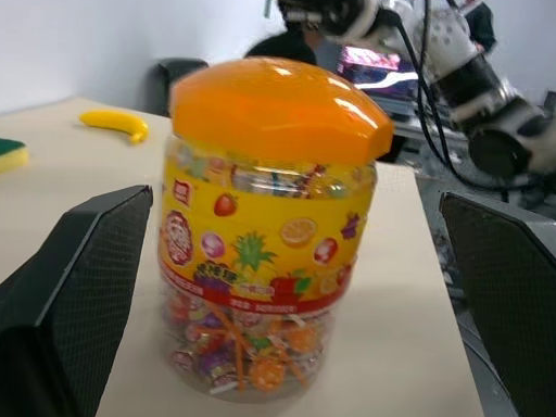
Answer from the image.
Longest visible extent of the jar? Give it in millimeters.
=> 207
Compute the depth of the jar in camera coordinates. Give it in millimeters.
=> 207
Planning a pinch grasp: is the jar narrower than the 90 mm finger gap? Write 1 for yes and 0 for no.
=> 0
